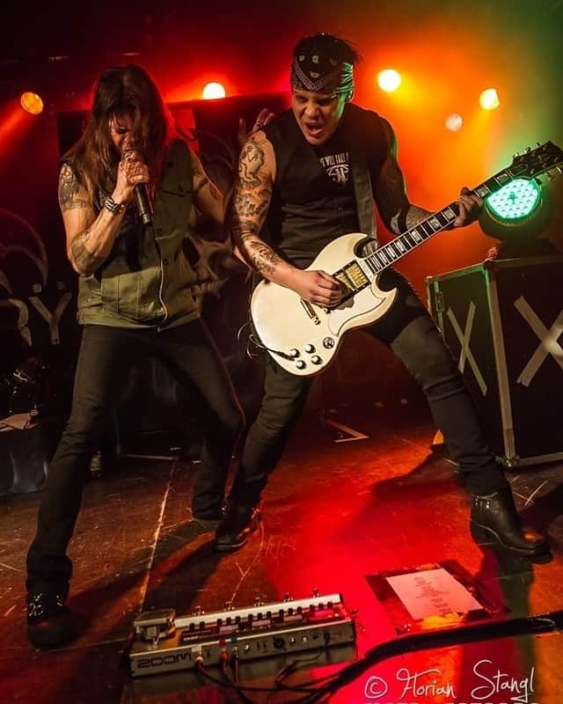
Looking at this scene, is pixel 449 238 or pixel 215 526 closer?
pixel 215 526

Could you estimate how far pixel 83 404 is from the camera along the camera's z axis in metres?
2.06

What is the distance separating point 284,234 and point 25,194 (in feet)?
14.6

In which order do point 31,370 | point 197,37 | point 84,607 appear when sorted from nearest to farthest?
point 84,607
point 31,370
point 197,37

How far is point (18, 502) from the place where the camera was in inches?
148

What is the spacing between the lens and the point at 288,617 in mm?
1656

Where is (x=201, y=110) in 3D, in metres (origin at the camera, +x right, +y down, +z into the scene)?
(-0.75, -2.29, 5.39)

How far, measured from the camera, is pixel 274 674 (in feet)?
4.99

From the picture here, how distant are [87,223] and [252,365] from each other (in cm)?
318

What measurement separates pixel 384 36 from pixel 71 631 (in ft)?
20.9

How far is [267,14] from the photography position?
19.8ft

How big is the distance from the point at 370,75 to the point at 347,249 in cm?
470

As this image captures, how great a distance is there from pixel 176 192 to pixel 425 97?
4.96 metres

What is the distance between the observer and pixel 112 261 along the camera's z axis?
7.30 feet

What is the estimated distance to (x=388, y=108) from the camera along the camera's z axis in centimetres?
625

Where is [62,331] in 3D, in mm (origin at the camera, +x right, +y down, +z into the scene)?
(-1991, -188, 5184)

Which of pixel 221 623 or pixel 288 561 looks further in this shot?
pixel 288 561

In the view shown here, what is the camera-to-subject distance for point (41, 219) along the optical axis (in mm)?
5812

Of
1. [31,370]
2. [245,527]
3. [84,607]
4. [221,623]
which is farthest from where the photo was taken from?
[31,370]

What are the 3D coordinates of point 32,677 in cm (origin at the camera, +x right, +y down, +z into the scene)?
(-72, 94, 165)

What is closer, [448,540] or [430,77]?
[448,540]

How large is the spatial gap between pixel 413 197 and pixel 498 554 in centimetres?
500

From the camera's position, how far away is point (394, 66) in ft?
20.4
